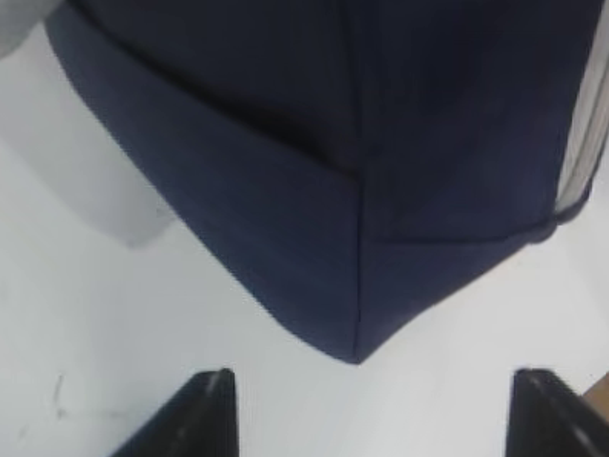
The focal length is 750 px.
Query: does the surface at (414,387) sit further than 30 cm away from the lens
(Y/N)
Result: Y.
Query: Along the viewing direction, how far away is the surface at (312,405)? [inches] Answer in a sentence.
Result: The surface at (312,405) lies at roughly 14.6 in from the camera.
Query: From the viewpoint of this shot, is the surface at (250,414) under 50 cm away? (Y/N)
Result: Y.
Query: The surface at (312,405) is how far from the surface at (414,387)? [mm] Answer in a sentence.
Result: A string stretched from the surface at (414,387) to the surface at (312,405) would measure 57 mm.
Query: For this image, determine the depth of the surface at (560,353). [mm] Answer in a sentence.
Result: Seen from the camera, the surface at (560,353) lies at a depth of 422 mm.
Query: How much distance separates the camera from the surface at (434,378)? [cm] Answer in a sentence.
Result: The surface at (434,378) appears at a camera distance of 39.3 cm.
